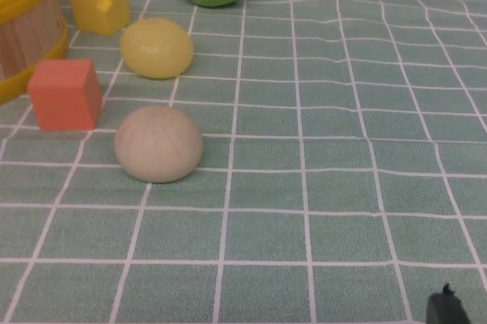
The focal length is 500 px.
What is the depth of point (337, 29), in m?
0.50
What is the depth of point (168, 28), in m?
0.40
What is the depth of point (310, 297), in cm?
25.8
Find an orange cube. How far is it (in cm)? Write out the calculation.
Pixel: (64, 89)
Edge pixels: (65, 59), (65, 130)
Size in pixels = 130 - 59 = 71 px
Real size ≈ 4.8 cm
Depth = focal length * real size / size in pixels = 500 * 4.8 / 71 = 33.8 cm
